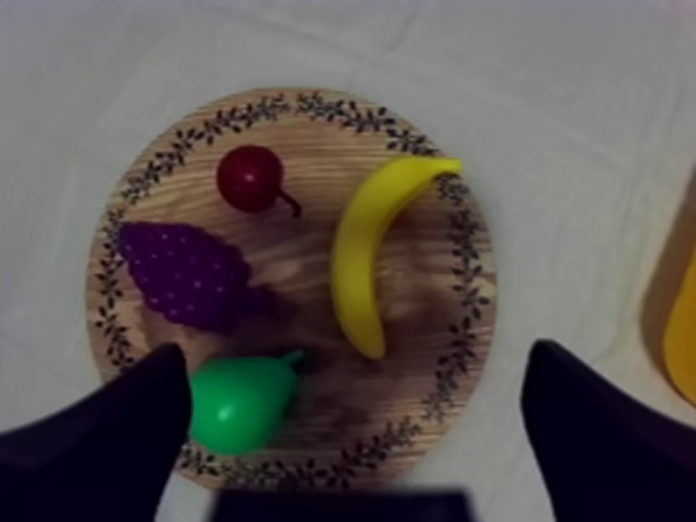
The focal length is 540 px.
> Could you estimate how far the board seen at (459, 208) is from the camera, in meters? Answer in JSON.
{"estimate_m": 0.374}
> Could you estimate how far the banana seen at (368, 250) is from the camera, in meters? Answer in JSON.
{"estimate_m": 0.347}
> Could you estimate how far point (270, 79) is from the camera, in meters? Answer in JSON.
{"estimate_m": 0.402}
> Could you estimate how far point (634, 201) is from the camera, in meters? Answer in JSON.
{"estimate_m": 0.382}
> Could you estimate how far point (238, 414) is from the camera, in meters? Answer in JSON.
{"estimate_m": 0.322}
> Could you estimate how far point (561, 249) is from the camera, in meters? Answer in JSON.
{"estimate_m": 0.379}
